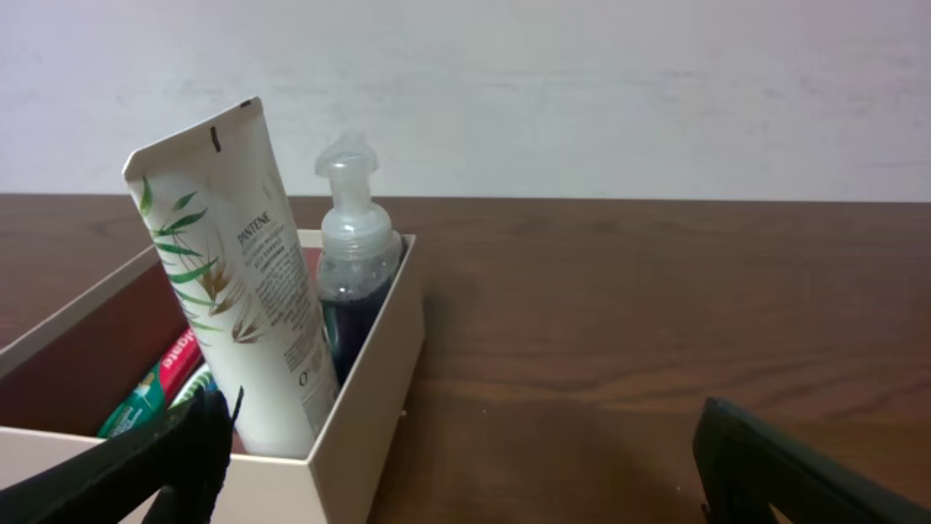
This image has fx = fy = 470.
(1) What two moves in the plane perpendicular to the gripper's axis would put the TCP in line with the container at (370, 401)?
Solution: 0.048 m to the left, 0.098 m down.
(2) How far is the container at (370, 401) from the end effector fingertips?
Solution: 0.163 m.
